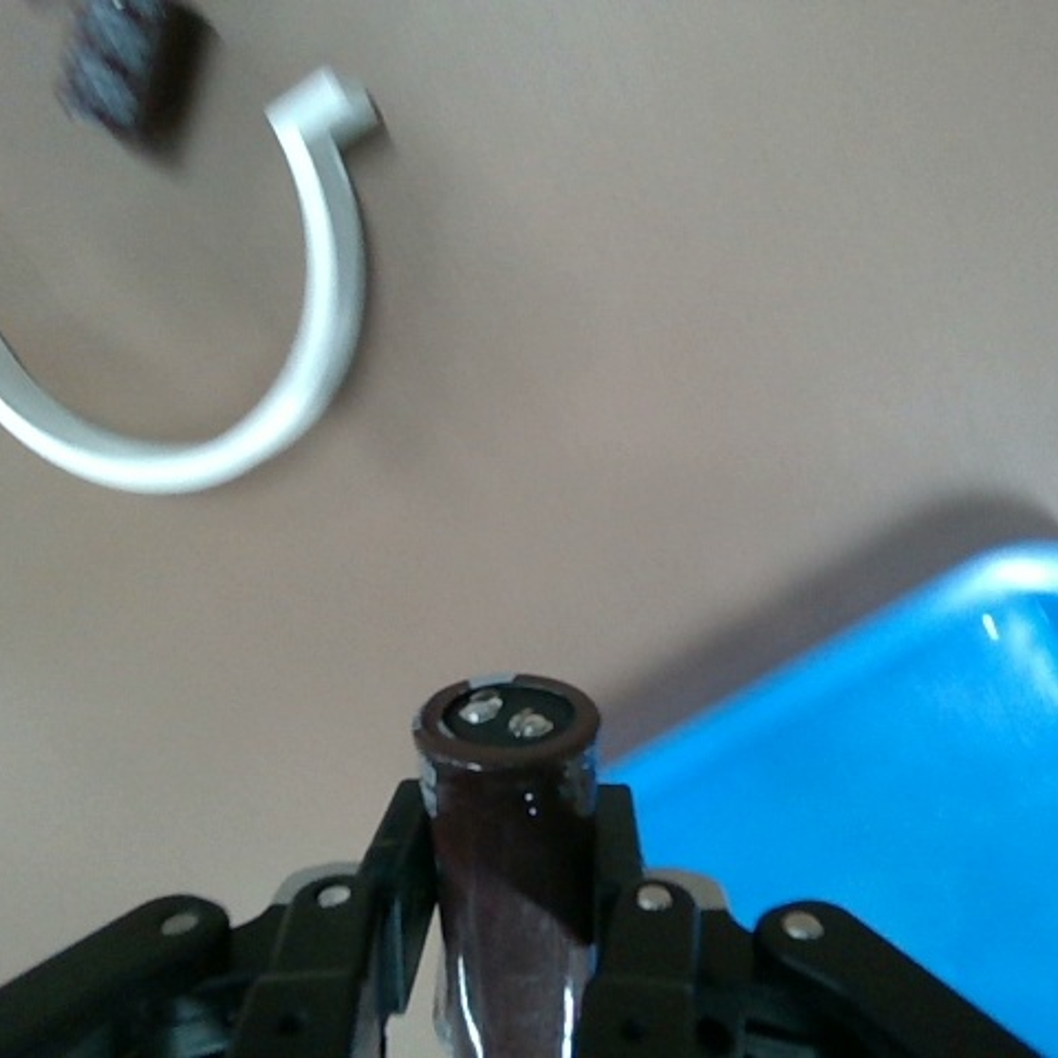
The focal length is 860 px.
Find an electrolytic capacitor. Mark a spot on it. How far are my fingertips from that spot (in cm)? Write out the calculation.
Where the fingertips would meet: at (513, 861), depth: about 16.4 cm
Electrolytic capacitor: at (503, 739), depth: about 13.3 cm
Forward = object depth - fingertip depth = 13.3 - 16.4 = -3.1 cm
Right of the fingertips: about 0.0 cm
Down from the fingertips: about -3.1 cm
Distance = sqrt(forward^2 + right^2 + down^2) = sqrt((-3.1)^2 + 0.0^2 + (-3.1)^2) = 4.4 cm
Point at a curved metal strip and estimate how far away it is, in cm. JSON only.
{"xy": [322, 115], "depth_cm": 26.0}
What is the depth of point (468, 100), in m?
0.28
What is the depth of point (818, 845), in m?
0.34
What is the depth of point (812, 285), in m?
0.28
